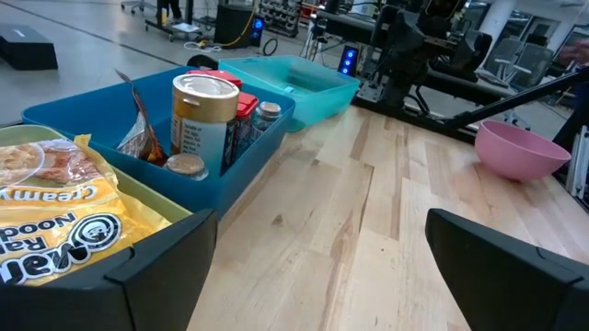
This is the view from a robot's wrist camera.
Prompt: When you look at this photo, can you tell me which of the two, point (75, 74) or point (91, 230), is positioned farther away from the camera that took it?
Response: Point (75, 74)

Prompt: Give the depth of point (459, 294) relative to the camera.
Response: 8.9 centimetres

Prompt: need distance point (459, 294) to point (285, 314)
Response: 16.3 centimetres

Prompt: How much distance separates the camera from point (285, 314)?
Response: 22.3 centimetres

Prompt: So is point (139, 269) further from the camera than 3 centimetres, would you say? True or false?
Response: True

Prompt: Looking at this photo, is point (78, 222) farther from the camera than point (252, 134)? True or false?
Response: False

